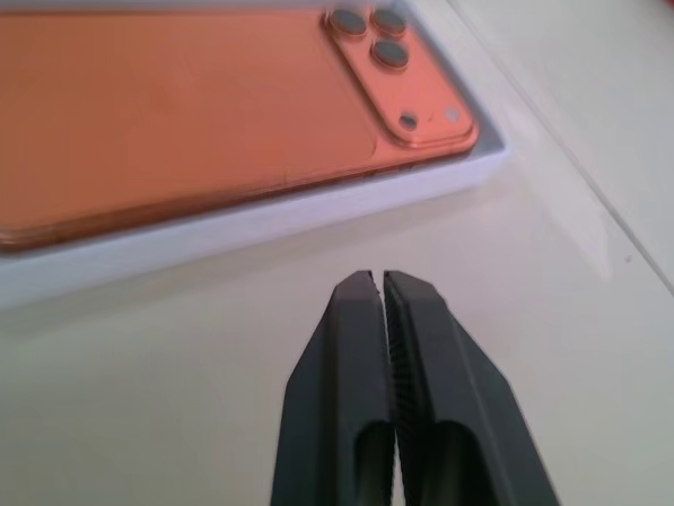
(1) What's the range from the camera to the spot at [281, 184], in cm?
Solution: 13.8 centimetres
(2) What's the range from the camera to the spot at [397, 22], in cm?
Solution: 19.3 centimetres
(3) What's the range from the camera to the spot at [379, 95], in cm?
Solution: 17.0 centimetres
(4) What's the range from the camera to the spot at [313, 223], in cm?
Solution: 14.9 centimetres
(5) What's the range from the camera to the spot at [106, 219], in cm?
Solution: 11.7 centimetres
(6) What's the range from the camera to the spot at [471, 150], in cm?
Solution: 18.1 centimetres
